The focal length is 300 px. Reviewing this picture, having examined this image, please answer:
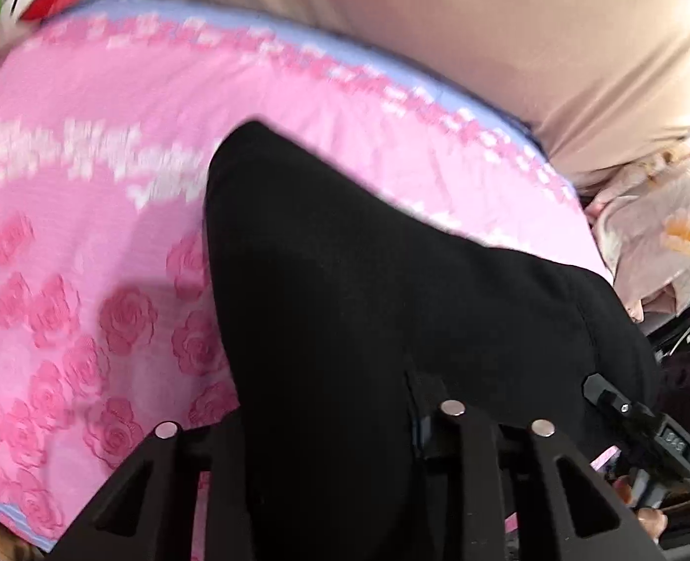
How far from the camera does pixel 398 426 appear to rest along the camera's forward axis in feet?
0.256

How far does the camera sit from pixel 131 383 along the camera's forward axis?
11.1cm

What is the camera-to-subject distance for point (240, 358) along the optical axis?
0.088 meters

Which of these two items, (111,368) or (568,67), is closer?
(111,368)

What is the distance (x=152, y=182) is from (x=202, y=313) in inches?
3.85

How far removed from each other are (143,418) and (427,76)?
62.3 centimetres

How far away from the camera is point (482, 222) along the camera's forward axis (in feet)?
0.995

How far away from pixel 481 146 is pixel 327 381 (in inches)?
18.94

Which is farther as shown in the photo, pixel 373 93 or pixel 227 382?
pixel 373 93

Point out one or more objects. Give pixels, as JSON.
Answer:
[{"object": "pink rose-patterned bedspread", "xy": [84, 207]}]

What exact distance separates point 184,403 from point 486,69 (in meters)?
0.603

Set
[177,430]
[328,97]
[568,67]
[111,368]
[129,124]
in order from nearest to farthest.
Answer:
[177,430] < [111,368] < [129,124] < [328,97] < [568,67]

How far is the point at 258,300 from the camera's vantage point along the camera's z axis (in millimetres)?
97

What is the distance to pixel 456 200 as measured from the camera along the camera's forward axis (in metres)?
0.301

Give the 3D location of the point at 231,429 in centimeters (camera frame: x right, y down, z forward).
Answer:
(-3.1, 4.1, 7.3)

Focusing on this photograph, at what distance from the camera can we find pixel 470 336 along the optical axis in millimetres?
144

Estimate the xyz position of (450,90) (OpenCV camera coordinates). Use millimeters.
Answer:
(204, -370, 482)

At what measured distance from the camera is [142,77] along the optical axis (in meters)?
0.199
